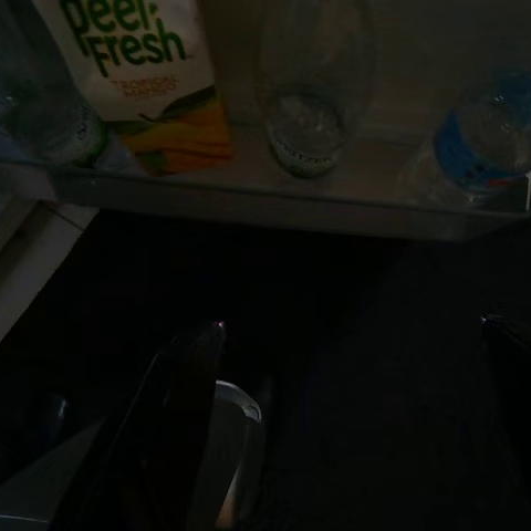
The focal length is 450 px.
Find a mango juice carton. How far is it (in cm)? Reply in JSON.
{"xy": [136, 54], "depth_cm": 19.9}
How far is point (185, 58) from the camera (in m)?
0.204
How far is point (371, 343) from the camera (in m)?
0.612
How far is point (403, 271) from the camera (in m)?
0.634
